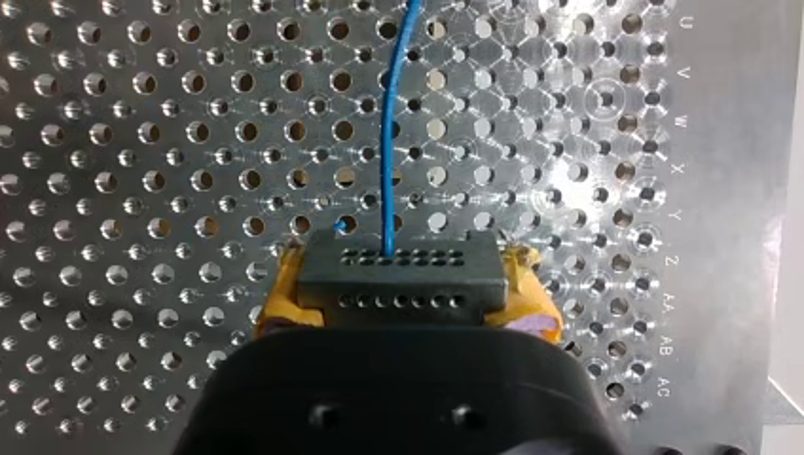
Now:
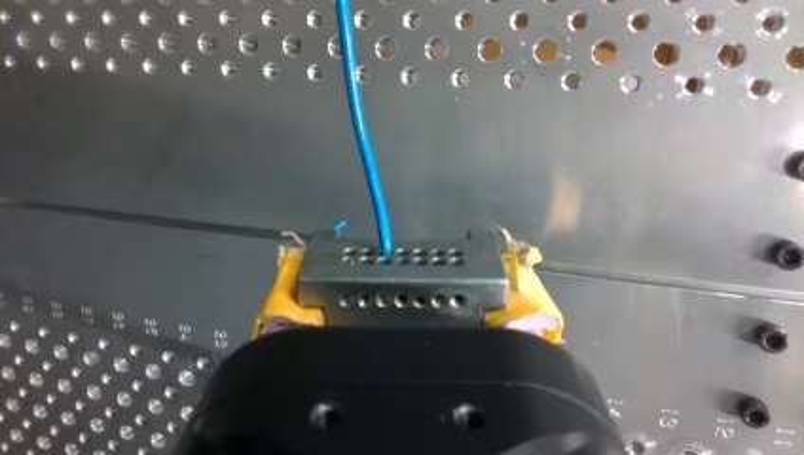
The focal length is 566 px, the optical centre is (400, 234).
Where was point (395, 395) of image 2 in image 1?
on the gripper
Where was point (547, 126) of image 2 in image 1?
out of view
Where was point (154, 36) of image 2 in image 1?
out of view
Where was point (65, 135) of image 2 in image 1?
out of view
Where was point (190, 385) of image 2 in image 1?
out of view
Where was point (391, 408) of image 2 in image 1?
on the gripper
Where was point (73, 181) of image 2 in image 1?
out of view
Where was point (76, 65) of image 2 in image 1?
out of view
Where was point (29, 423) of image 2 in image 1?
out of view
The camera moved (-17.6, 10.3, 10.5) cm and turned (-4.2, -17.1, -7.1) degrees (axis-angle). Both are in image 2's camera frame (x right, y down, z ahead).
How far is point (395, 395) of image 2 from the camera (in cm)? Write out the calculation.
In image 1: it moves with the camera, so can't triangulate
Depth ~ 7.6 cm
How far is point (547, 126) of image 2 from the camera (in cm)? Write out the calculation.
In image 1: out of view, so can't triangulate
Depth ~ 21.0 cm
